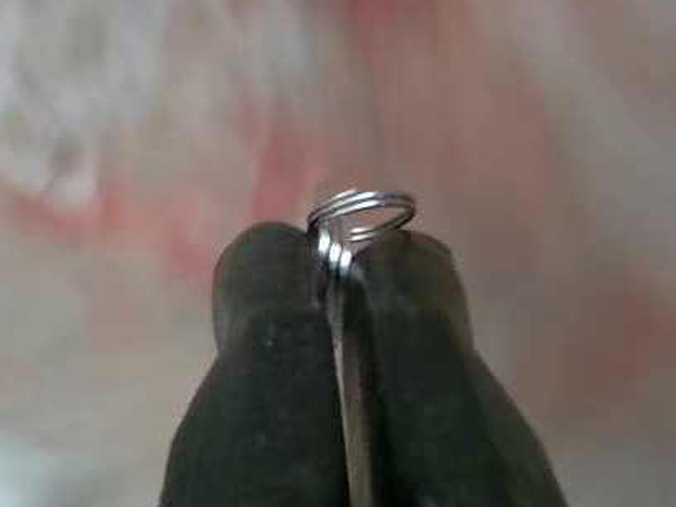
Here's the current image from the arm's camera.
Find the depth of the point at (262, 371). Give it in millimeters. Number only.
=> 65
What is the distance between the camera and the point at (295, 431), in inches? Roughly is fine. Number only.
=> 2
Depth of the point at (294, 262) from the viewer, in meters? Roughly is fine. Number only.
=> 0.09
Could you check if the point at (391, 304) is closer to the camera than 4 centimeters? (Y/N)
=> N.
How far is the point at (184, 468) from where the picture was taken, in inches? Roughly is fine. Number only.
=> 2
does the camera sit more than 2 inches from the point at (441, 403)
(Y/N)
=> Y.
